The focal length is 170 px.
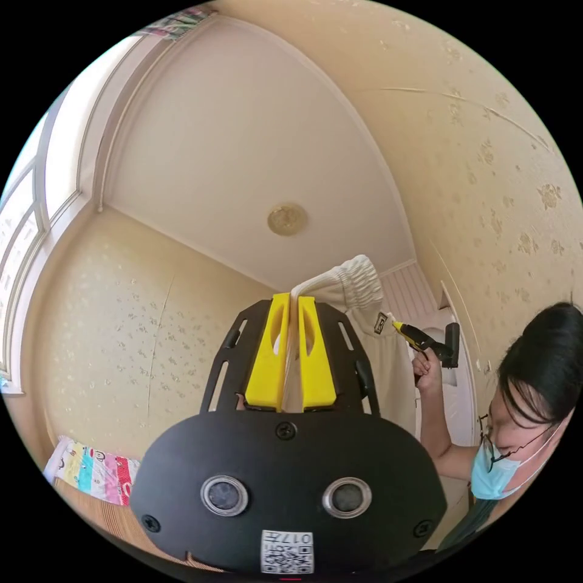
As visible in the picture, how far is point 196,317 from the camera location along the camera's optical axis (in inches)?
74.95

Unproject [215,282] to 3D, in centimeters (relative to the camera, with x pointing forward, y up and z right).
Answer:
(229.8, 22.5, -112.2)

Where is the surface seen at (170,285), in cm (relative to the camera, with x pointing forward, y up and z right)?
(175.0, 14.6, -148.5)

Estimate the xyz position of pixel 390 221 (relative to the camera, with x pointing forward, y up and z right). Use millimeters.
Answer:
(2094, 1088, 1384)

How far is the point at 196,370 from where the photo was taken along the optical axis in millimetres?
1661

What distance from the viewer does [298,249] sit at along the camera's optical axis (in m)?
2.46

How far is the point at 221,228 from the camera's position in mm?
1988

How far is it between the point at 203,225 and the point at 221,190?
55.1 centimetres

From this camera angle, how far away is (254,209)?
1.85 metres

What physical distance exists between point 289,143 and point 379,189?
117.5 centimetres

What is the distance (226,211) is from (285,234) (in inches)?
32.46

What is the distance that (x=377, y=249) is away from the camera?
2.55m

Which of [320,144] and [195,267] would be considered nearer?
[320,144]

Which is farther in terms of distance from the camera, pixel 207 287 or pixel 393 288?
pixel 393 288

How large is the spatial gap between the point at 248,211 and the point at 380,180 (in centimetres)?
163.0

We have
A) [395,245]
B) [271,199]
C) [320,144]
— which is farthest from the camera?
[395,245]

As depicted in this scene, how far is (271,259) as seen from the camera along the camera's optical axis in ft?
8.46

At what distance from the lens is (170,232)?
1863 millimetres

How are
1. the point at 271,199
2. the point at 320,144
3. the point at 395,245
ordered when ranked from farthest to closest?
the point at 395,245, the point at 271,199, the point at 320,144

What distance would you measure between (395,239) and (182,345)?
10.895ft

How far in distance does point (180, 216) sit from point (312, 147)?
171.3 cm

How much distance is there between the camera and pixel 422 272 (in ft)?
8.70

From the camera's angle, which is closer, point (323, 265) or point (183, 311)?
point (183, 311)
